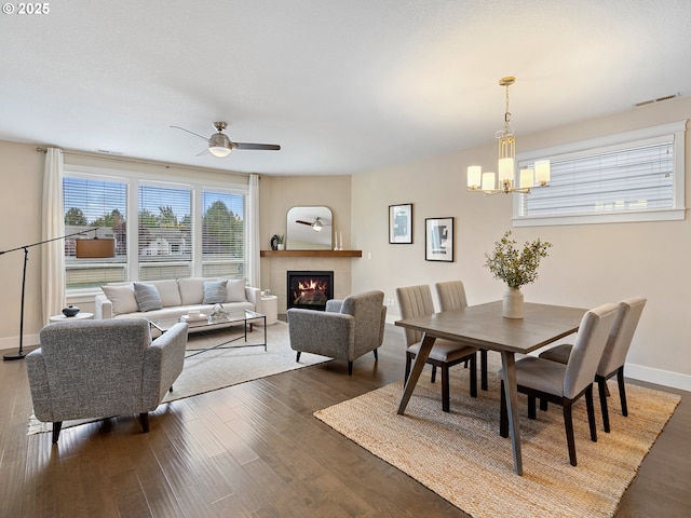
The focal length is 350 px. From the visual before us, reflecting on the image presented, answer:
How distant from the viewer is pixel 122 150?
16.3ft

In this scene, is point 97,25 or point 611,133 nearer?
point 97,25

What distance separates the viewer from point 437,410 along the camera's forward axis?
112 inches

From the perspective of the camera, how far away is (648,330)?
3.52 meters

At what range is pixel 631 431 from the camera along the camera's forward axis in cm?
253

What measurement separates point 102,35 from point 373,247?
486 cm

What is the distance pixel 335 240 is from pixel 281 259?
114cm

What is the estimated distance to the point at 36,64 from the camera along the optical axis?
2.62m

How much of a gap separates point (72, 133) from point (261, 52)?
127 inches

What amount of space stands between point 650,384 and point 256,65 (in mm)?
4638

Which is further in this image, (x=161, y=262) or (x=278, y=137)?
(x=161, y=262)

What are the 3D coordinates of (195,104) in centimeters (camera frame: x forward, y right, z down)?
(336, -145, -150)

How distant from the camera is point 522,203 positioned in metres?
4.41

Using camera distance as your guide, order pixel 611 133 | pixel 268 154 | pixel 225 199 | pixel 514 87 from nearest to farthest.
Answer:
1. pixel 514 87
2. pixel 611 133
3. pixel 268 154
4. pixel 225 199

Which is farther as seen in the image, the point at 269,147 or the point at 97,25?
the point at 269,147

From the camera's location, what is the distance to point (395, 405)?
2.94m

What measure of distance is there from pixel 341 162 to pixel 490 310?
3.58 metres

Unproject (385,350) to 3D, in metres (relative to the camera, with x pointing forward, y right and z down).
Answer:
(4.52, 0.53, 1.19)

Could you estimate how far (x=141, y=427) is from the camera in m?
2.58

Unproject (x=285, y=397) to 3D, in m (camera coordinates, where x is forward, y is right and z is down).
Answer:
(3.11, -0.54, 1.24)

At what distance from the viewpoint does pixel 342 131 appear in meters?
4.20

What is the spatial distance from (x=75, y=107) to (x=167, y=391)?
9.59 ft

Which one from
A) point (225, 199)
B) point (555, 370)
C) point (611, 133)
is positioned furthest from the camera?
point (225, 199)
